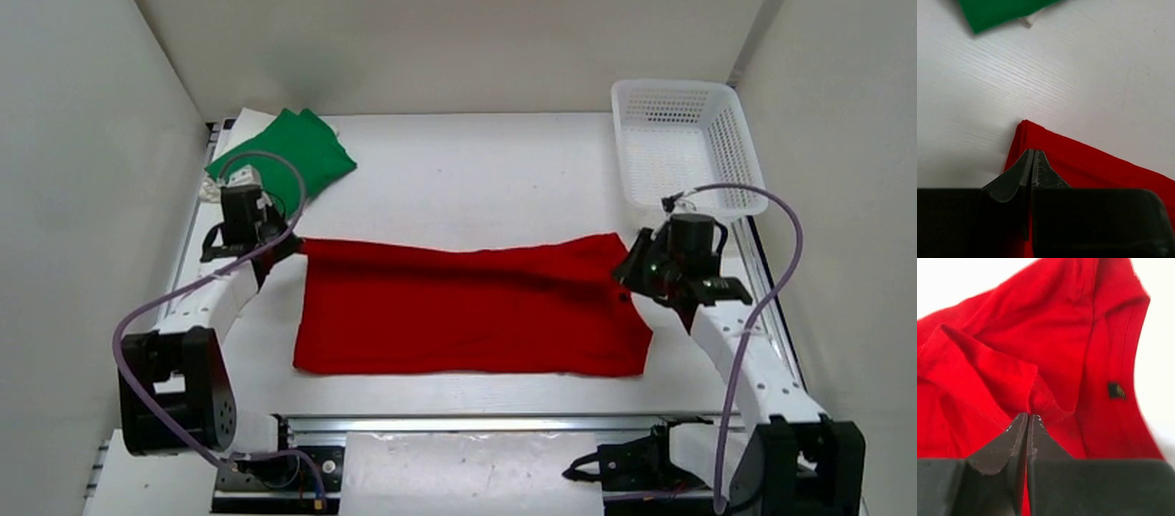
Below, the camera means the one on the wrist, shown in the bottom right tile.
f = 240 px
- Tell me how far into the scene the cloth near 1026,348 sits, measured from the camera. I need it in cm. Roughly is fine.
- 26 cm
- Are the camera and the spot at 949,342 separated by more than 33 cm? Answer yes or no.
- No
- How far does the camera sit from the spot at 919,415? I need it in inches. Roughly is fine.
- 13 in
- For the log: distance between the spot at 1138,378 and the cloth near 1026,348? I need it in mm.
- 116 mm
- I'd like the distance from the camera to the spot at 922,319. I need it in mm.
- 305 mm
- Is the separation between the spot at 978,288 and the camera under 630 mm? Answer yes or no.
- Yes
